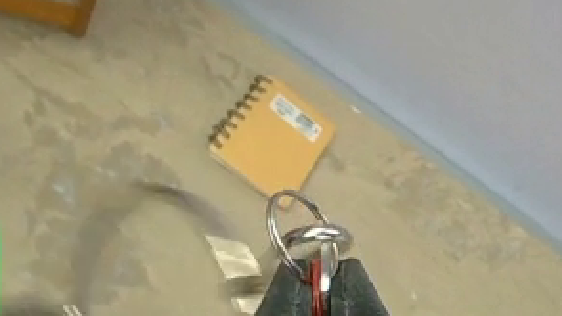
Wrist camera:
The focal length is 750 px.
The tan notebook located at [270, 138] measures 0.084 m across.
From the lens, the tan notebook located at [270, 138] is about 0.640 m away.
